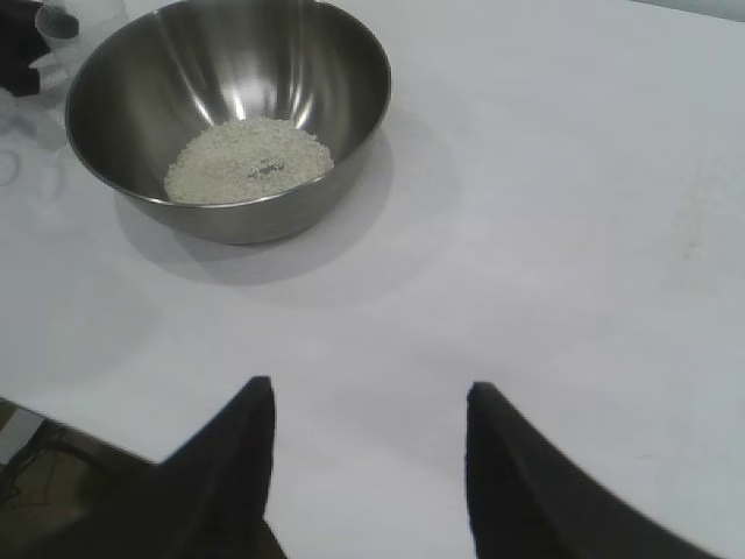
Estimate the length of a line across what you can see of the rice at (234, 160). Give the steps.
Actual size: about 8.9 cm
Edge pixels: (168, 170), (327, 148)
Size in the image = sqrt((327 - 168)^2 + (170 - 148)^2) = 161 px
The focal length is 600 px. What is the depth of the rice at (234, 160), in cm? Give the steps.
Depth = focal length * actual size / size in the image = 600 * 8.9 / 161 = 33.2 cm
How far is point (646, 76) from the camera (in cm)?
38.4
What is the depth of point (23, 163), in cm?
35.1
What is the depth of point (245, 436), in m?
0.09
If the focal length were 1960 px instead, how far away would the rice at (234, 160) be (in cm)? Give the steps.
Depth = focal length * actual size / size in the image = 1960 * 8.9 / 161 = 108.3 cm
